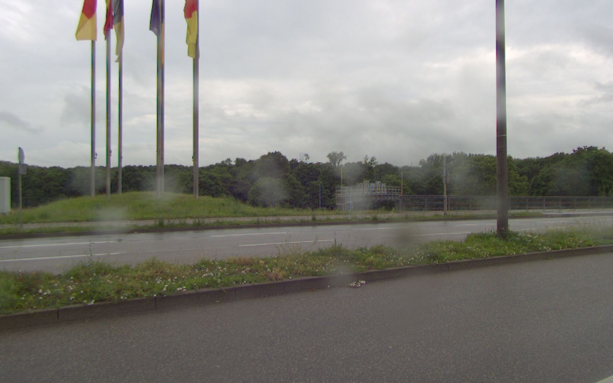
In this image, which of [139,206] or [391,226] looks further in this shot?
[139,206]

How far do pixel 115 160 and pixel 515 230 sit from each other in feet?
109

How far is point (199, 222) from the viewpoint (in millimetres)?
18284

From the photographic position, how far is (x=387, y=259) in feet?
23.6

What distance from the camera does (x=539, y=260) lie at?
833 centimetres

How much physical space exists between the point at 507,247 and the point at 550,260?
766mm

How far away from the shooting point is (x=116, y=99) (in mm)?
35555

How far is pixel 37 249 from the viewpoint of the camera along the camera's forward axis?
1050cm

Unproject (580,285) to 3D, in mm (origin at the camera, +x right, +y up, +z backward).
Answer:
(3928, -1298, -6346)

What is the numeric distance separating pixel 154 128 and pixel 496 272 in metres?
27.0

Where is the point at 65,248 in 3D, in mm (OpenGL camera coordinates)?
(-5955, -1346, -10470)

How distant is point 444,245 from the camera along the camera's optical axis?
28.3 ft

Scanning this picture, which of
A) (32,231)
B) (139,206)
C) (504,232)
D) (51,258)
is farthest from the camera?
(139,206)

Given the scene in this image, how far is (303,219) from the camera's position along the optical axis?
20.6m

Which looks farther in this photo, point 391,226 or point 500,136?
point 391,226

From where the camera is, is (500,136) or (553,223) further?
(553,223)

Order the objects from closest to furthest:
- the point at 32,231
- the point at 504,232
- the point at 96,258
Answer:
the point at 96,258, the point at 504,232, the point at 32,231

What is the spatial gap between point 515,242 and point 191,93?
104 ft

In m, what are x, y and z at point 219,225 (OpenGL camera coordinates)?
(-3.78, -1.42, -18.66)

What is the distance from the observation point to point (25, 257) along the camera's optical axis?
8.56 m

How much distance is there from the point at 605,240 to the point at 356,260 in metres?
7.41

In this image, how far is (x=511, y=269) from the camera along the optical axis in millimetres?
7477

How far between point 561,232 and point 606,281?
3.92 m
